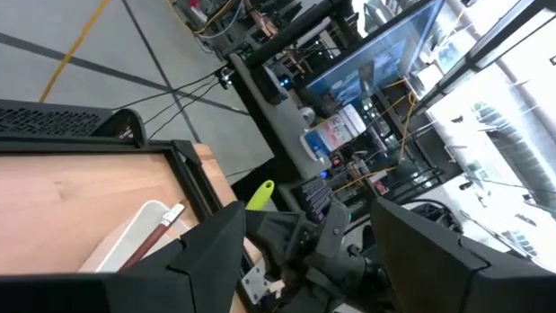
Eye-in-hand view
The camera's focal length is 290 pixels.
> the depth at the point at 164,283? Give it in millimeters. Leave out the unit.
50
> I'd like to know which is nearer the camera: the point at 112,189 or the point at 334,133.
point at 112,189
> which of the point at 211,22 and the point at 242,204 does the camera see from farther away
point at 211,22
